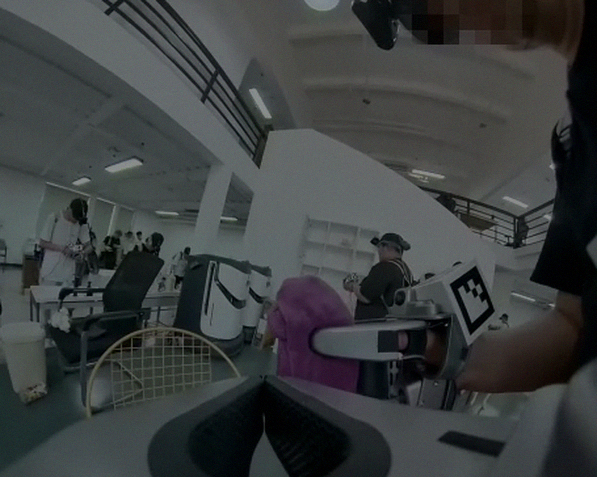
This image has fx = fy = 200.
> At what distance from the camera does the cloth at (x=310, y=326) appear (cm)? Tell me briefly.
The cloth at (x=310, y=326) sits about 17.9 centimetres away.
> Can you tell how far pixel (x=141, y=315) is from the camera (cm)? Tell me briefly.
Pixel (x=141, y=315) sits about 85.5 centimetres away.
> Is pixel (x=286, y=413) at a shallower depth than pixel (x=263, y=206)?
yes
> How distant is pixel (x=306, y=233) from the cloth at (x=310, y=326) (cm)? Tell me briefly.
Just about 275.9 centimetres.
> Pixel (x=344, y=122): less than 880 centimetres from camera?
yes
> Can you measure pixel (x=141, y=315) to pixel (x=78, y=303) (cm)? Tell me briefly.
That's roughly 92.4 centimetres.
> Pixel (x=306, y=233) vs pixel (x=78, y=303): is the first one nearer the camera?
no
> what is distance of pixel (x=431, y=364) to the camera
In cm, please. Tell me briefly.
It's about 16.9 centimetres away.
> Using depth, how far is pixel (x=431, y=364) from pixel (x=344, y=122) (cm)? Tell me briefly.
678.4 centimetres
